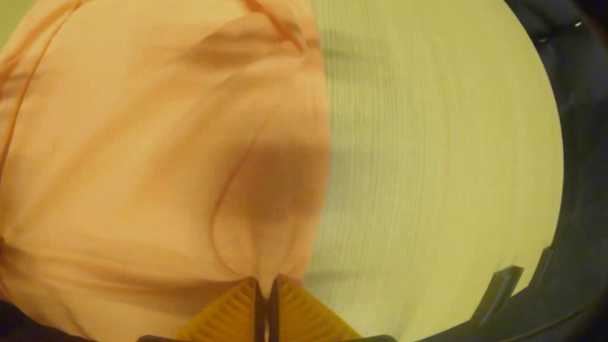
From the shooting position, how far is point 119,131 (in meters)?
0.099

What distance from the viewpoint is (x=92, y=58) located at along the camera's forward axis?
0.304 ft

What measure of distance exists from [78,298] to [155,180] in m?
0.120

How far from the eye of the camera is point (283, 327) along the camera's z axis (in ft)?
0.267

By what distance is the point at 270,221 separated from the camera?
0.393 feet

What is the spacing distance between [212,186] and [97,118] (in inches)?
3.09

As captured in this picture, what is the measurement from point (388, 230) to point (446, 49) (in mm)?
169

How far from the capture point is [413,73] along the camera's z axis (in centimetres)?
14.5

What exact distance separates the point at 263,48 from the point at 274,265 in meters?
0.131

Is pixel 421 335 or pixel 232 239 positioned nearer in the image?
pixel 232 239

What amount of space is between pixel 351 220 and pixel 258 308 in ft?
0.230

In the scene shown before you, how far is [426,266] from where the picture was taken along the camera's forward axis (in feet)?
0.481

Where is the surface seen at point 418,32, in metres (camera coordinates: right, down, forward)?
(0.095, -0.121, 0.151)

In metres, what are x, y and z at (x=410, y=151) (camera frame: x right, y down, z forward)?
(0.065, -0.014, 0.141)

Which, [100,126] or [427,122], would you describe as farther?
[427,122]

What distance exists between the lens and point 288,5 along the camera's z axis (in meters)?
0.118

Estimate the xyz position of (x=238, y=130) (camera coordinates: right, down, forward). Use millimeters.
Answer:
(-31, -22, 115)

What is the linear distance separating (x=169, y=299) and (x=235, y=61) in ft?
0.504

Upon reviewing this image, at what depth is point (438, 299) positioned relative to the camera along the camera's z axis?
153 mm

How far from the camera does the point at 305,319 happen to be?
8.8 cm

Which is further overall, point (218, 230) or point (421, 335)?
point (421, 335)
